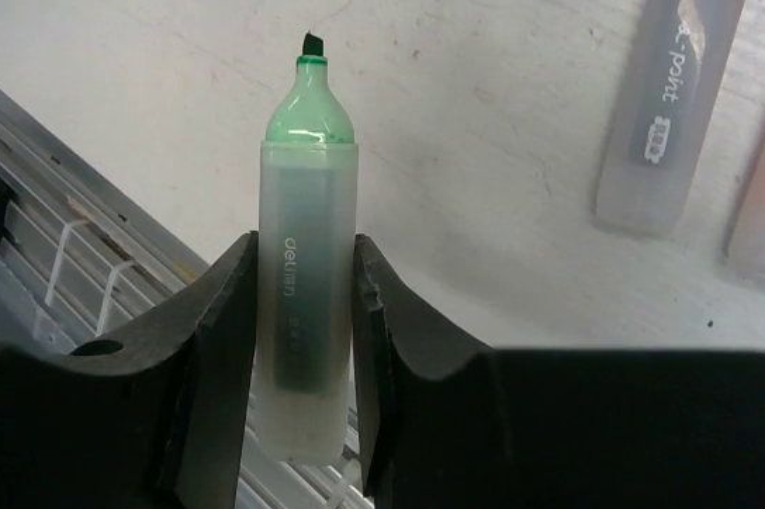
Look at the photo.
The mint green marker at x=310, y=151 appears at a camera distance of 12.5 centimeters.
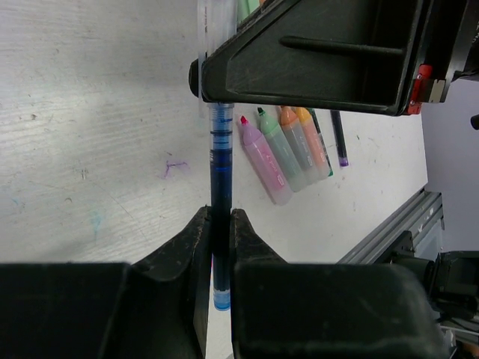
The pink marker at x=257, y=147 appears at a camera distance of 28.5 centimeters.
